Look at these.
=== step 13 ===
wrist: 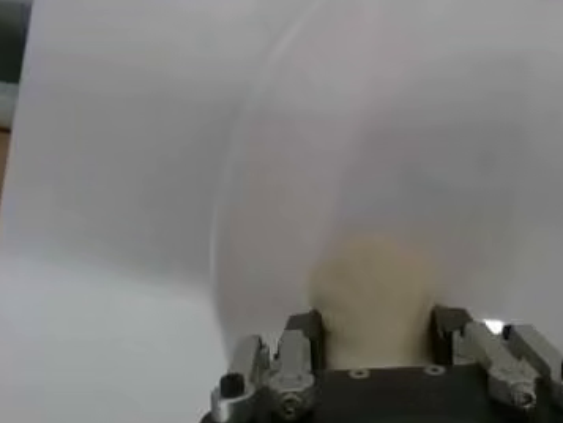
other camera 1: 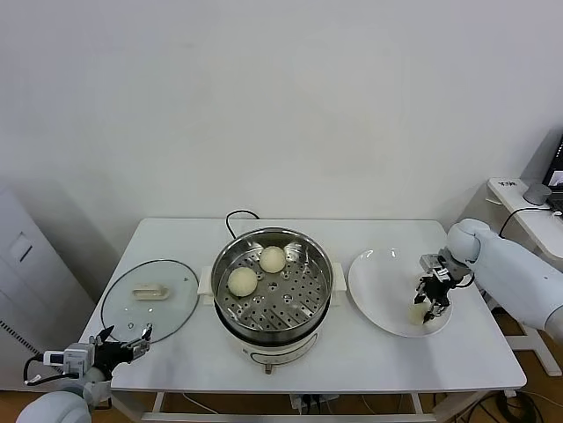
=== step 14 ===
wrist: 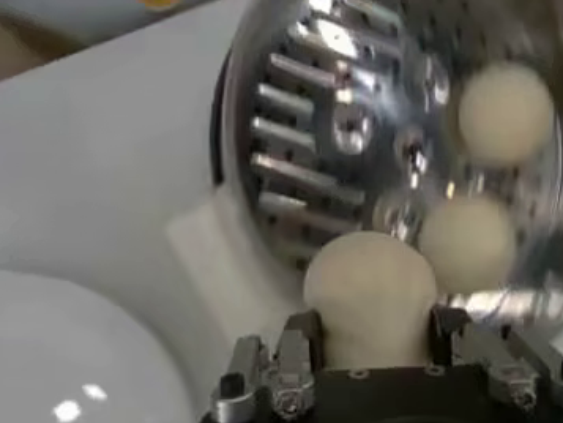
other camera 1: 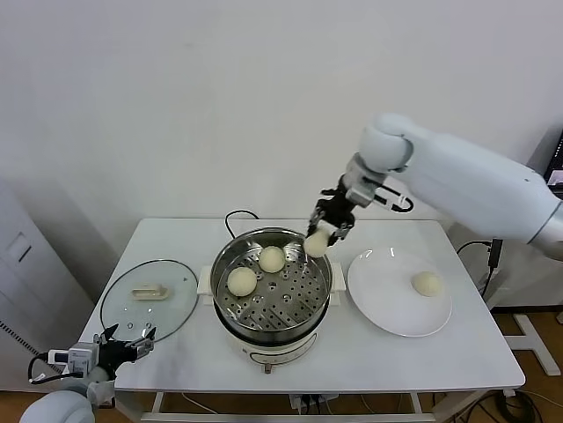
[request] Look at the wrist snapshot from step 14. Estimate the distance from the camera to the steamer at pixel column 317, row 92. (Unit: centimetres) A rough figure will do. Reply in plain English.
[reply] It's about 37 cm away.
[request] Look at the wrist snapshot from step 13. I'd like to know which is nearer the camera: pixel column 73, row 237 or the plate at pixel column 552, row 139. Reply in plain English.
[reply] The plate at pixel column 552, row 139 sits closer.
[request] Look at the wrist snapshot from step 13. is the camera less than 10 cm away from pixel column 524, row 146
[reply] No
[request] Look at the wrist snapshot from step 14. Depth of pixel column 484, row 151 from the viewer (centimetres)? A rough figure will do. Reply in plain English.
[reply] Pixel column 484, row 151 sits about 38 cm away.
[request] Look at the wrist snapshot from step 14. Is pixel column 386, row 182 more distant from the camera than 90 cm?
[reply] No
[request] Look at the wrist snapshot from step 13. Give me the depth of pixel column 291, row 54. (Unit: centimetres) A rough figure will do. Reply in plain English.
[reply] It's roughly 24 cm from the lens.
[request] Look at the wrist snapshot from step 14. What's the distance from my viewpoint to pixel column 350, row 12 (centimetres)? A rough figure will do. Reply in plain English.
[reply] Roughly 37 cm.
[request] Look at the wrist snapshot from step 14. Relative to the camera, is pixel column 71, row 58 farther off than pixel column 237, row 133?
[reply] Yes
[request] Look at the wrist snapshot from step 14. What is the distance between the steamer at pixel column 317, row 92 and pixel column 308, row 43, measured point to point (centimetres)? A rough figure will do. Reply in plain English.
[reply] It comes to 3 cm.
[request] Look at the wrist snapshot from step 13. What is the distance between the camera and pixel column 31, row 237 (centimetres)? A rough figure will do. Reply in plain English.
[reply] That's 26 cm.
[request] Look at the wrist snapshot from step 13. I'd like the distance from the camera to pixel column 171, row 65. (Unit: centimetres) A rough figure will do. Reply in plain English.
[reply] 25 cm, roughly.
